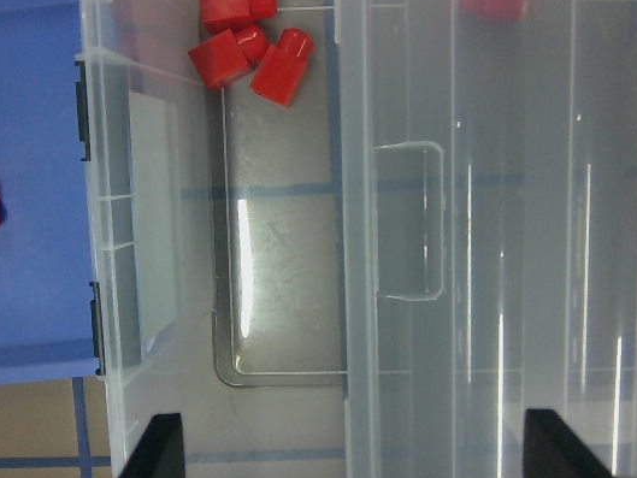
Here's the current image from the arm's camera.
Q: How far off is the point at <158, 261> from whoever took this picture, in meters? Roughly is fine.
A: 0.36 m
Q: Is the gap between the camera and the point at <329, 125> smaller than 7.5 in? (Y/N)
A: N
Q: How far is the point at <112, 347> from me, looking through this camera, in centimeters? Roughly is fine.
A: 31 cm
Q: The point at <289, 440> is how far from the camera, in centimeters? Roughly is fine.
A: 49 cm
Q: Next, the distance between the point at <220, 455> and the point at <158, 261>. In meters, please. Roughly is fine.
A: 0.22 m
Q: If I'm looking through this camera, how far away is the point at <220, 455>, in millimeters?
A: 497 mm
